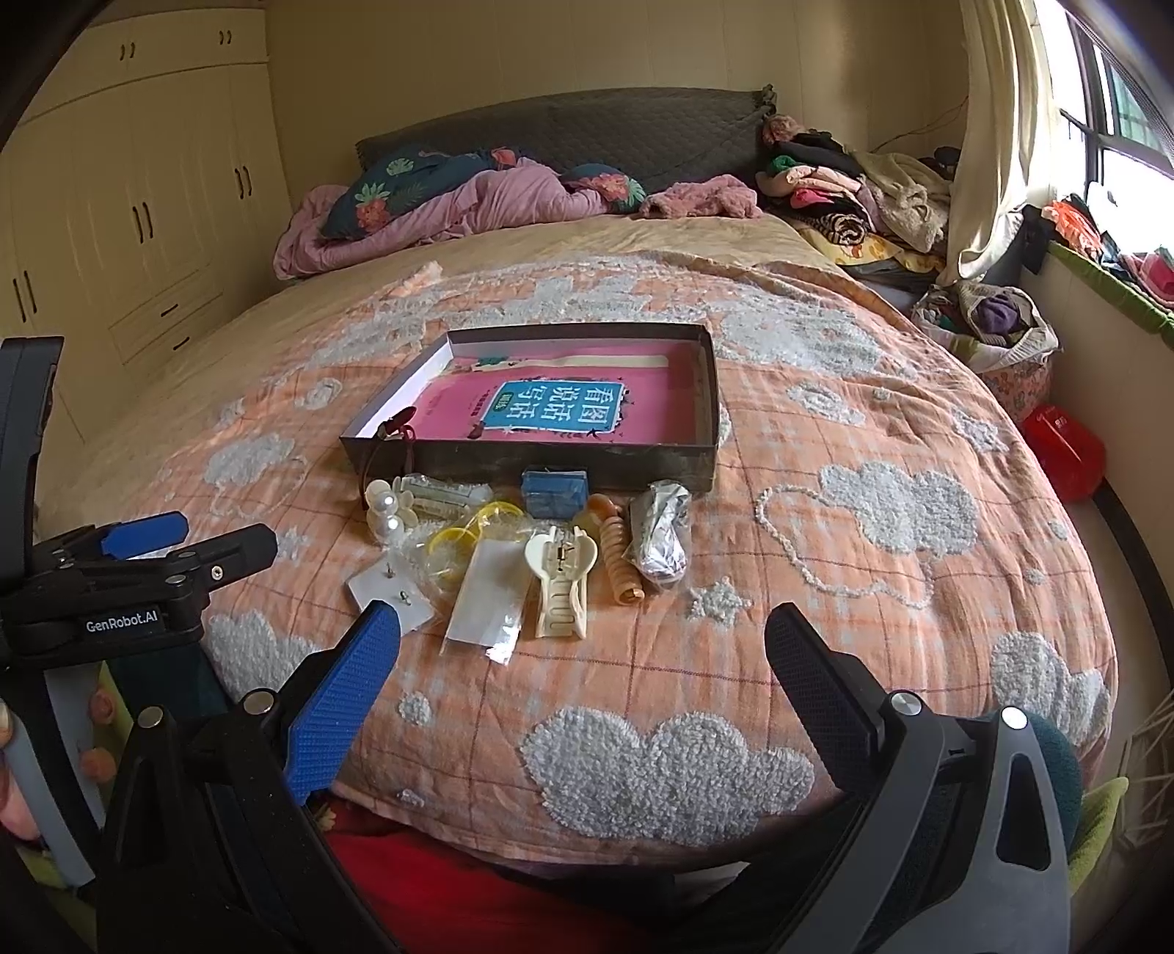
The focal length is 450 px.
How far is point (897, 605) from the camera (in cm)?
22.1
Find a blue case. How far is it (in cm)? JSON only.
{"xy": [557, 492], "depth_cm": 29.4}
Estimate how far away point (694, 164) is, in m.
1.631
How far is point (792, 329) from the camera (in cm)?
52.2
